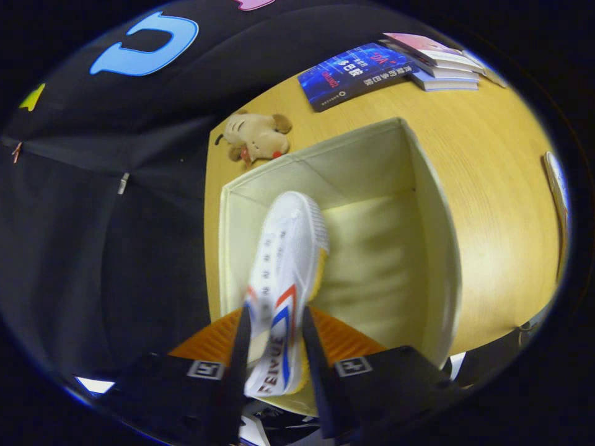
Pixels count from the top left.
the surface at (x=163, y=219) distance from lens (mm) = 735
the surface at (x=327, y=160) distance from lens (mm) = 178
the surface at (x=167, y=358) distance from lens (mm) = 53
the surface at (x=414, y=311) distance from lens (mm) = 222
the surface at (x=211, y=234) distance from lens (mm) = 542
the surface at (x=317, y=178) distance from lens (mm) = 212
